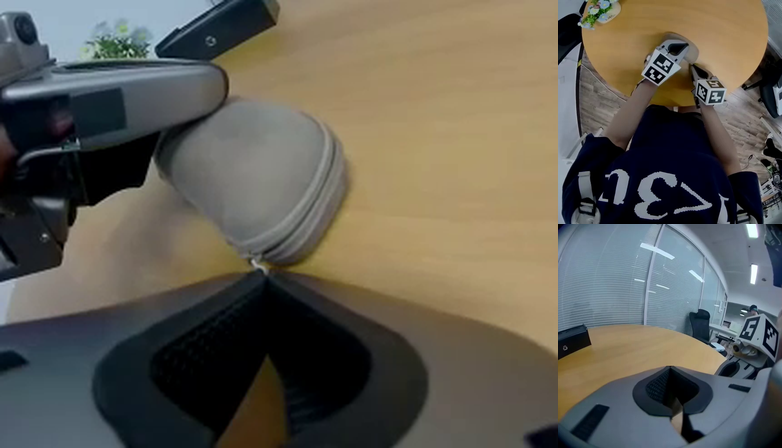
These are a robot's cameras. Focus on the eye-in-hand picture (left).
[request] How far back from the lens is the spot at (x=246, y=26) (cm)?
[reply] About 39.2 cm.
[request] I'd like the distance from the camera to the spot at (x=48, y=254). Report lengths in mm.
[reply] The depth is 127 mm.
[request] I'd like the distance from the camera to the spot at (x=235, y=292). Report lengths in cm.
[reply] Approximately 9.9 cm.
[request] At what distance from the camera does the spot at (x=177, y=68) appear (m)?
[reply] Close to 0.107 m.
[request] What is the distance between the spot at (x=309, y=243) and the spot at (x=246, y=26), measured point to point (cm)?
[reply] Around 44.3 cm.
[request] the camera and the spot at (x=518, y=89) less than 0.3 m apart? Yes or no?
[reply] yes
